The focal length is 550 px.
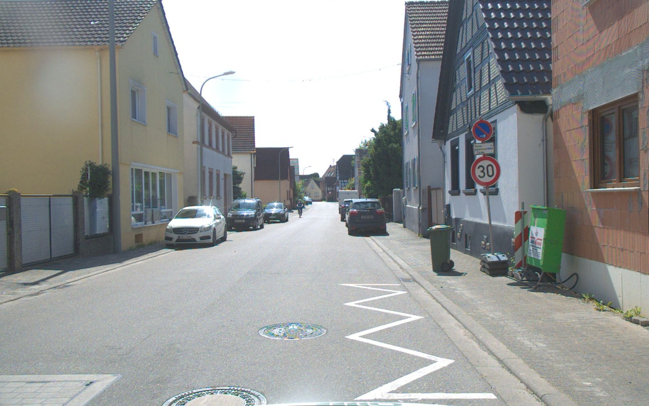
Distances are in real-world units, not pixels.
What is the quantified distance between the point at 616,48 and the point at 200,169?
2424cm

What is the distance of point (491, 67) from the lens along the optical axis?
12.3 metres

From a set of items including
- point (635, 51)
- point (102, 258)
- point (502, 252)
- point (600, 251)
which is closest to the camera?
point (635, 51)

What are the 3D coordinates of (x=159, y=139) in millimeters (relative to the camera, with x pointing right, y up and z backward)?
(-7020, 2344, -22502)

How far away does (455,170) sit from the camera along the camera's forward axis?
54.1 ft

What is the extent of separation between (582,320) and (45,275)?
441 inches

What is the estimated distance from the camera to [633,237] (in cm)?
725

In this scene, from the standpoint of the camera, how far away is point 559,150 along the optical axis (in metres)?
9.74

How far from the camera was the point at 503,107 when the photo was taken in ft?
37.3

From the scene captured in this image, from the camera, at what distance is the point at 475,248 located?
544 inches

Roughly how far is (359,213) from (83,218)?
12448 millimetres

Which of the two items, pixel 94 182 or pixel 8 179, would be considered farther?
pixel 8 179

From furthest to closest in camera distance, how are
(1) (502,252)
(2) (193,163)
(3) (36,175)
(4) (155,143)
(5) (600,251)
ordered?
(2) (193,163) → (4) (155,143) → (3) (36,175) → (1) (502,252) → (5) (600,251)

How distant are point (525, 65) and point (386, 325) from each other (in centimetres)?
653

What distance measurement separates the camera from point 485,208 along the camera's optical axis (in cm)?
1305

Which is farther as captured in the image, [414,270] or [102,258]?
[102,258]

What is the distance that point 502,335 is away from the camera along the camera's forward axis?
6.12 meters

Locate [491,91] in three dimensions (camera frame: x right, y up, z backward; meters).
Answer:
(3.66, 2.33, -12.33)

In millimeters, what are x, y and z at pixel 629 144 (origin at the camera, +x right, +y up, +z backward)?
(4183, 729, -7623)

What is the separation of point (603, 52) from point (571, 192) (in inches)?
91.8

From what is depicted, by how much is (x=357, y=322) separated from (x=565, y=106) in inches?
214

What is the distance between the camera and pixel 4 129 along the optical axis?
60.6 feet

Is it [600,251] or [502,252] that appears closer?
[600,251]
